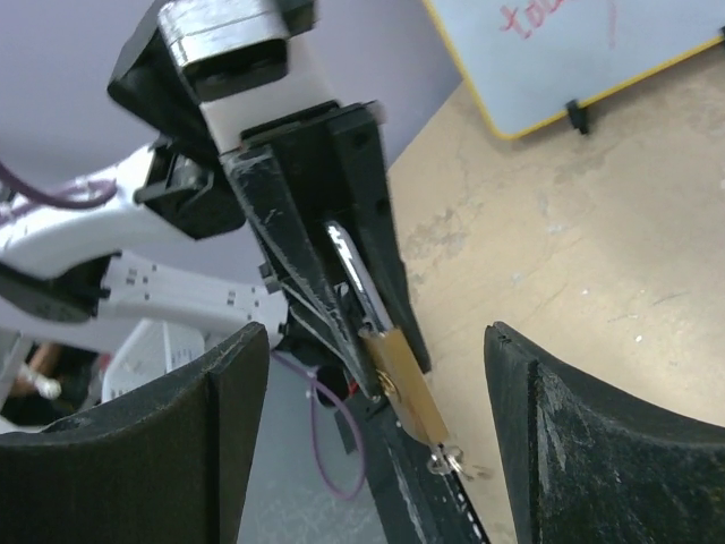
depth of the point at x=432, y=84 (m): 0.775
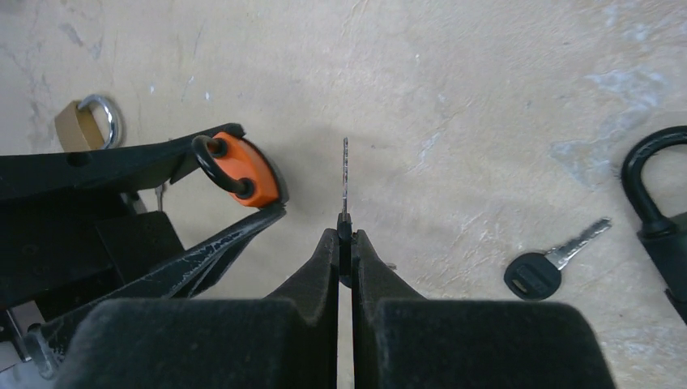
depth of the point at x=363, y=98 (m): 0.225
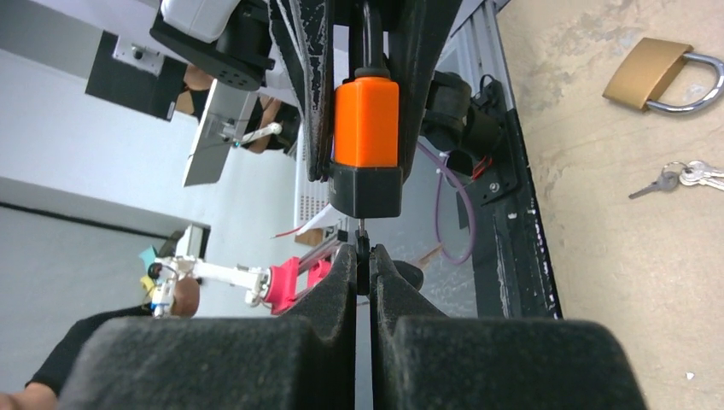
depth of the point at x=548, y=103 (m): 0.491
